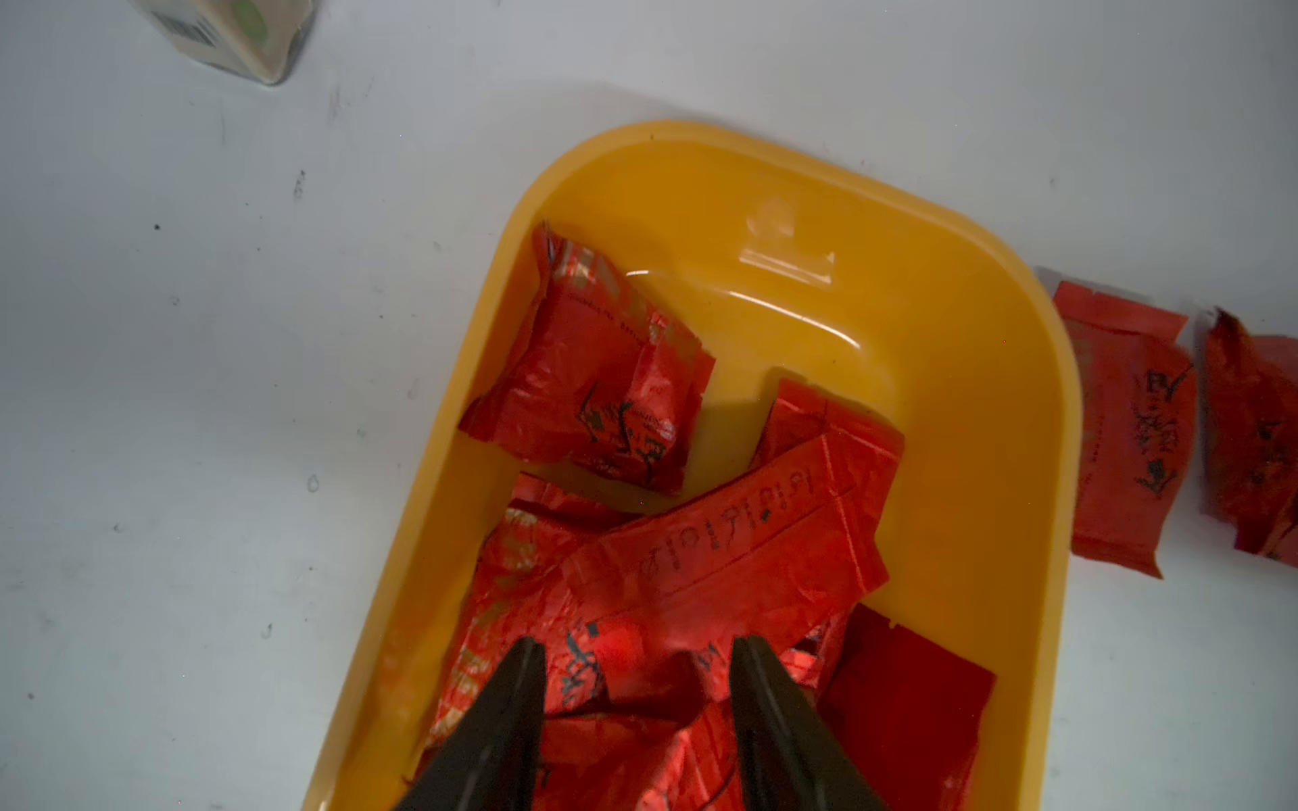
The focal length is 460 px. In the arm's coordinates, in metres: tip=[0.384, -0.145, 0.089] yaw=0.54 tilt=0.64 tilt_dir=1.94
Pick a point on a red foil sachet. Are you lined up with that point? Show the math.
Red foil sachet: pixel (592, 398)
Spot straight below the gripper: (627, 605)
Gap right in the image ≈ -0.011 m
Gap up in the image ≈ 0.056 m
Image right, in the arm's axes = (cos(yaw), sin(yaw)) = (cos(0.54), sin(0.54)) = (0.858, 0.514)
Image up, in the arm's axes = (-sin(yaw), cos(yaw)) = (-0.514, 0.858)
Move = gap right × image right + gap up × image up = -0.011 × (0.858, 0.514) + 0.056 × (-0.514, 0.858) = (-0.038, 0.042) m
Goal = tip + move = (0.384, -0.145) + (-0.038, 0.042) = (0.346, -0.103) m
Length of the move = √((-0.038)² + 0.042²) = 0.057 m
Lined up (within 0.02 m)? 0.057 ≥ 0.02, so no
